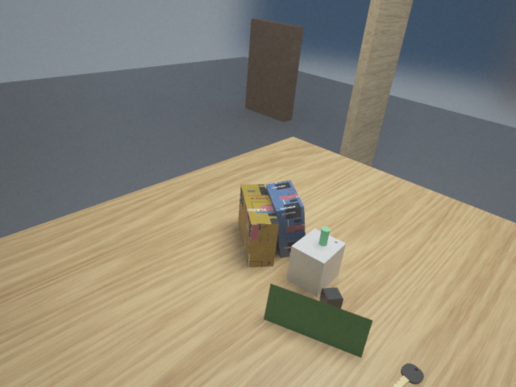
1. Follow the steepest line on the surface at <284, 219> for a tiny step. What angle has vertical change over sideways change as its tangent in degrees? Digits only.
90
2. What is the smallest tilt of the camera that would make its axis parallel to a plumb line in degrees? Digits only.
61
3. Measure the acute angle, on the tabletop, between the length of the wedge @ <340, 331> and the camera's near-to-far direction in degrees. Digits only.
69
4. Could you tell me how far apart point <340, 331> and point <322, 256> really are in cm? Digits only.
11
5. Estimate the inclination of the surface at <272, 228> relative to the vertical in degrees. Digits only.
1
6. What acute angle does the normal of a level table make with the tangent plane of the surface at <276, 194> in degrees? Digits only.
79
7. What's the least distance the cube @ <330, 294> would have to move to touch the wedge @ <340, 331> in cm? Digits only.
4
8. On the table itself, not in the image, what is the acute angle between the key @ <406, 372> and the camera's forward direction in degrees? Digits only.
52
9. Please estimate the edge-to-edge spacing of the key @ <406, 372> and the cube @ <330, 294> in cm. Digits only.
11
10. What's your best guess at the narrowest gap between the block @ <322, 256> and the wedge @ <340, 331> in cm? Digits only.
7
